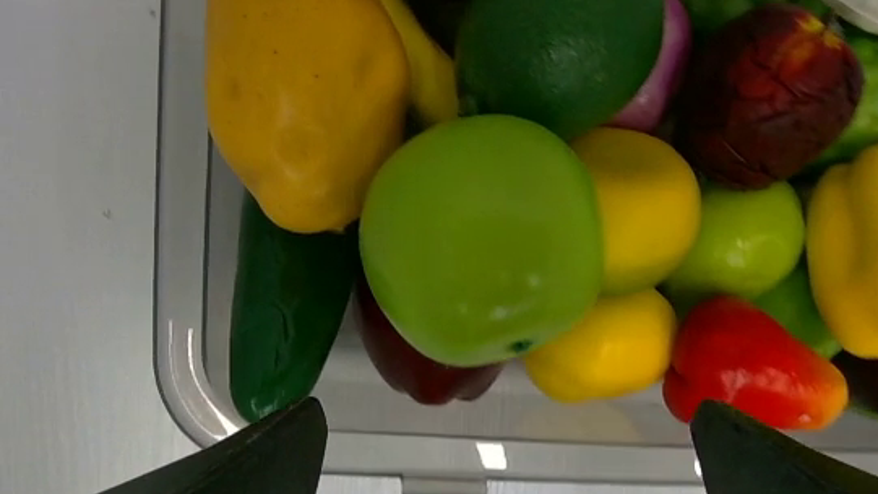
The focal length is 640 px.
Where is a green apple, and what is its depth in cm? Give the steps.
Position in the image: (481, 229)
Endpoints: (460, 119), (501, 359)
Span in pixels = sqrt((501 - 460)**2 + (359 - 119)**2) = 243 px
Physical span ~ 7.5 cm
Distance from the camera = focal length * physical span / span in pixels = 640 * 7.5 / 243 = 19.8 cm
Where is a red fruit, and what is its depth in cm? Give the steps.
Position in the image: (734, 356)
Endpoints: (672, 356), (834, 368)
Span in pixels = sqrt((834 - 672)**2 + (368 - 356)**2) = 162 px
Physical span ~ 7.3 cm
Distance from the camera = focal length * physical span / span in pixels = 640 * 7.3 / 162 = 28.8 cm
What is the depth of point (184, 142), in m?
0.217
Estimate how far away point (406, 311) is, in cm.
19.4
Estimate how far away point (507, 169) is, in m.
0.186
